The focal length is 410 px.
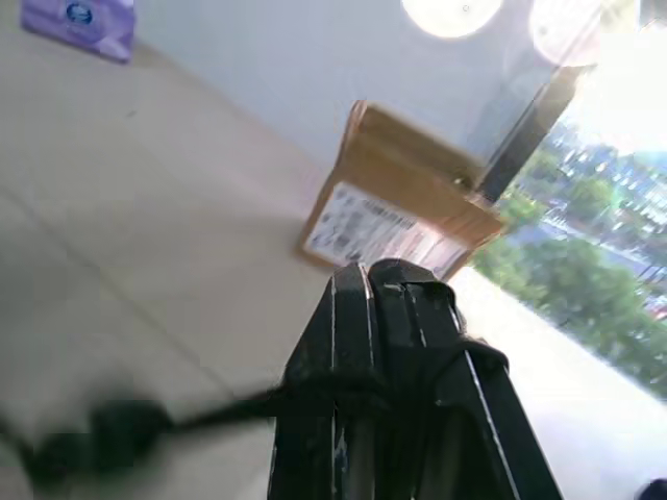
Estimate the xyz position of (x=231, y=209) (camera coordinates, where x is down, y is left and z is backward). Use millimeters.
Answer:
(-34, 81, -347)

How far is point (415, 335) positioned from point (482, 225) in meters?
0.256

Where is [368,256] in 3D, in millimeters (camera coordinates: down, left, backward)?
(5, -31, -313)

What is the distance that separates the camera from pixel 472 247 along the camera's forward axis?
1.025 ft

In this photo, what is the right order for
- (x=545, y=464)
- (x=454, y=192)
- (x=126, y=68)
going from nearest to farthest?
(x=545, y=464)
(x=454, y=192)
(x=126, y=68)

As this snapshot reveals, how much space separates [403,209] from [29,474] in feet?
0.829

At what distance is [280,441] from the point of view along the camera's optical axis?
0.056 meters

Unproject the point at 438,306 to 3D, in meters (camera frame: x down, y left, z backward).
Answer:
(0.010, -0.019, -0.070)

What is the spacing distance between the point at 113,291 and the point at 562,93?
598 millimetres

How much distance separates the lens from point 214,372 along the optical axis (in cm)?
21.5

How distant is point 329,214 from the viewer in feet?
1.037

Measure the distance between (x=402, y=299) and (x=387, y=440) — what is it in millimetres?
23

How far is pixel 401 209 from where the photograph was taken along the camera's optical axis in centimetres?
30.5

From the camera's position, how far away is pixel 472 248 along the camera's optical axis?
0.313 m

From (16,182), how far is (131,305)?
0.405ft

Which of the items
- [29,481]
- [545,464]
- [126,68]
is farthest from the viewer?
[126,68]

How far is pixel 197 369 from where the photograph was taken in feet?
0.698

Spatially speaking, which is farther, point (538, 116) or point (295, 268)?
point (538, 116)

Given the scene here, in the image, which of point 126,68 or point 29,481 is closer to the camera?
point 29,481

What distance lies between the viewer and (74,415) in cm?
16.7

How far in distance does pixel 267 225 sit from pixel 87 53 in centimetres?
34.0

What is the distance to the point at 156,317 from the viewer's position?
0.750ft
